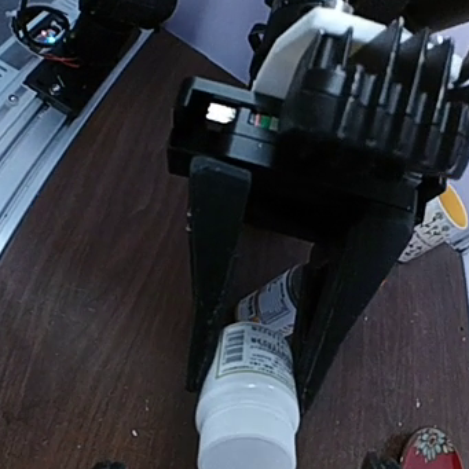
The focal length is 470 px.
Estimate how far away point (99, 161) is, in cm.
44.8
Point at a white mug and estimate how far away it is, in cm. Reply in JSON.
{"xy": [446, 217], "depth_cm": 60.0}
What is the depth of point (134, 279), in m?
0.410
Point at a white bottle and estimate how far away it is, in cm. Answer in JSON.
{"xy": [248, 417], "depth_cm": 12.3}
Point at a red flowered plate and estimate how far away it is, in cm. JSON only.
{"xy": [431, 458], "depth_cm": 52.2}
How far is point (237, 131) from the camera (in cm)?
14.8
